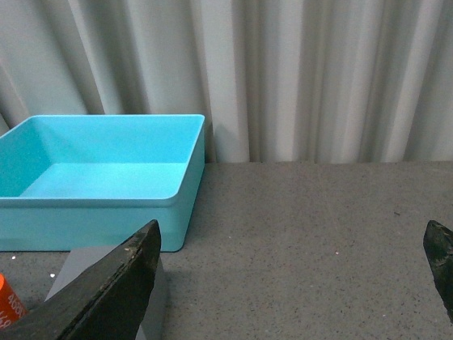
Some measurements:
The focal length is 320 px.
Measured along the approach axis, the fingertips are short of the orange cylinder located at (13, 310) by 12 centimeters.
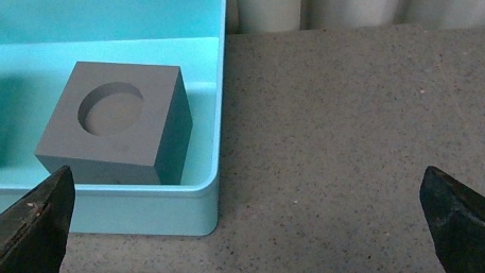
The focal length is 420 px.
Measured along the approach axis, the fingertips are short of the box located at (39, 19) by 36 centimeters.
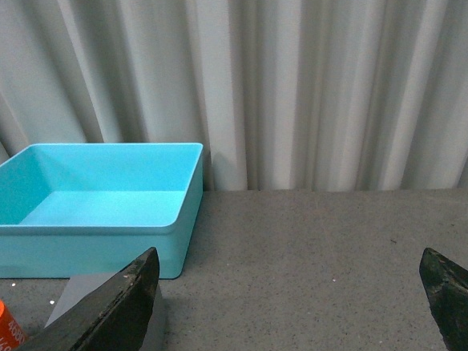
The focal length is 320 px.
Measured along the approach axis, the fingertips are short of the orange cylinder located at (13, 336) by 12 centimeters.
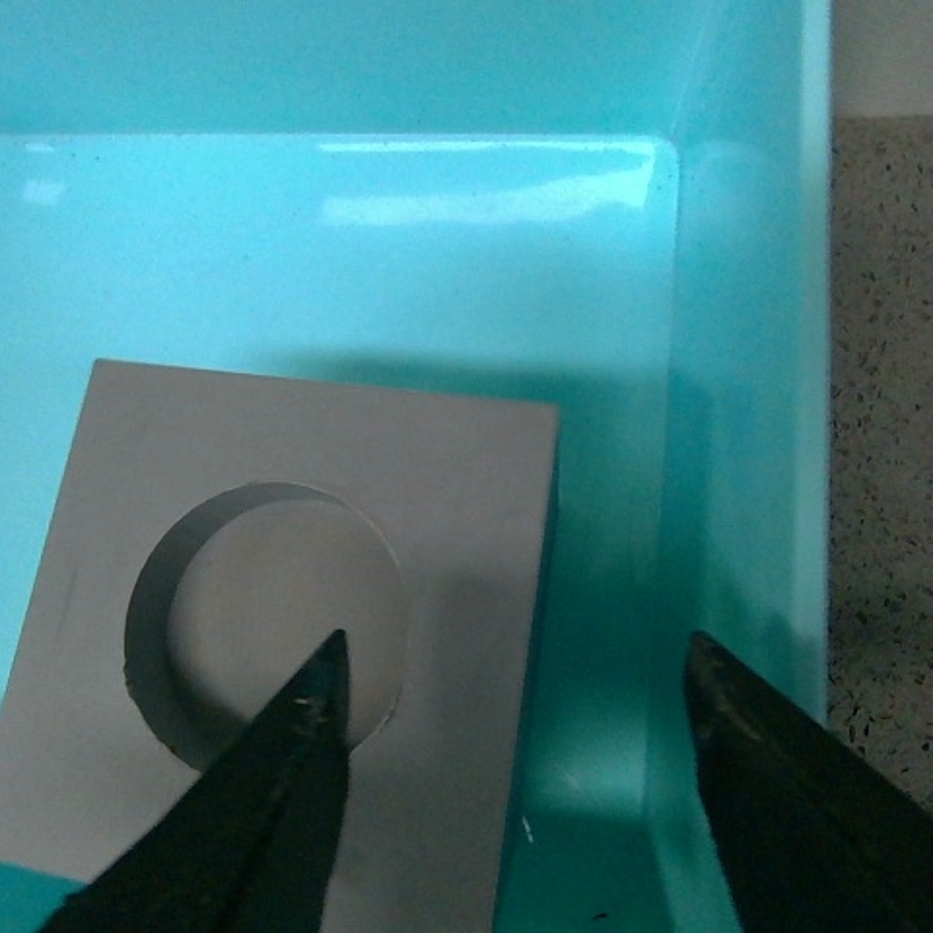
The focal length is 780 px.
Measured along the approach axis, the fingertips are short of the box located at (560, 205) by 16 centimeters.
